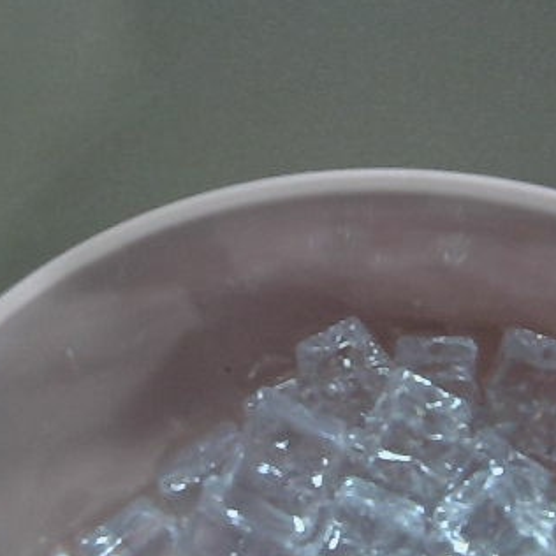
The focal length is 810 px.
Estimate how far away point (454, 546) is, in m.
0.166
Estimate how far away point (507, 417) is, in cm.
18.3
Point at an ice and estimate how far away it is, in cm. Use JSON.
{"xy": [444, 361], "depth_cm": 18.9}
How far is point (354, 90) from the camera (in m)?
0.219
